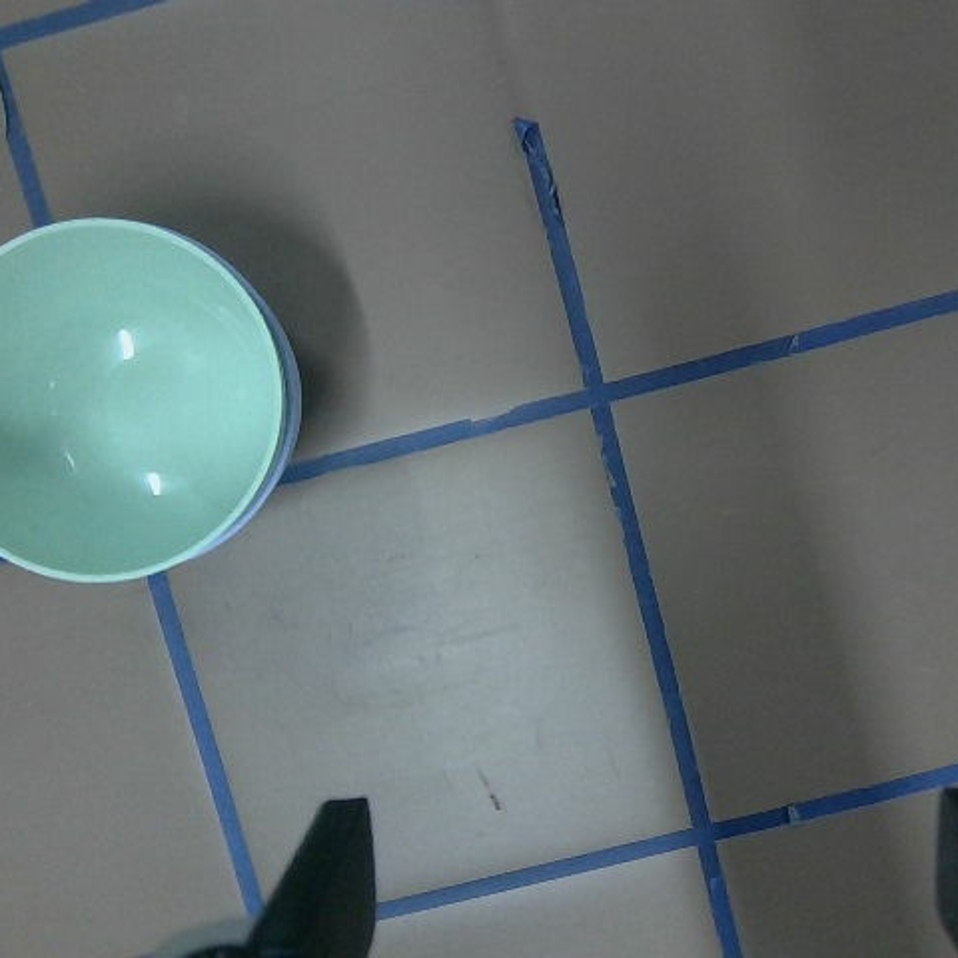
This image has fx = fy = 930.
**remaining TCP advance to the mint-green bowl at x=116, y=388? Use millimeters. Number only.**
298

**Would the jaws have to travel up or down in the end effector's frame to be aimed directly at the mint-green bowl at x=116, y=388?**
up

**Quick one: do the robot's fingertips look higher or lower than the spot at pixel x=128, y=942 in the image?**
higher

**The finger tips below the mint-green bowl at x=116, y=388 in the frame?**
yes

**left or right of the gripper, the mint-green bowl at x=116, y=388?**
left

